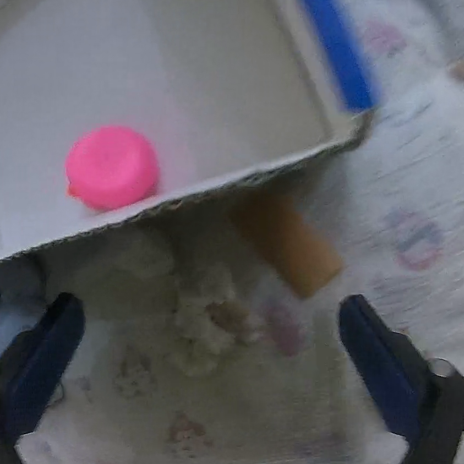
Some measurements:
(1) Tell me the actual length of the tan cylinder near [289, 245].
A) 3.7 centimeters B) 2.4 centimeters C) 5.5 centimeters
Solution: C)
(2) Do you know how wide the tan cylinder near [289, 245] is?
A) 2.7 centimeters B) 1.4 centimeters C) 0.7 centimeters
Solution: A)
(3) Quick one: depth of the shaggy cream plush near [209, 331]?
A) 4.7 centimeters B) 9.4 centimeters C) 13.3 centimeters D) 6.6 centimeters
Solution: C)
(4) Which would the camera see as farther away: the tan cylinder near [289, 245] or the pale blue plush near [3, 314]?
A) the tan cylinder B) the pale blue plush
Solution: B)
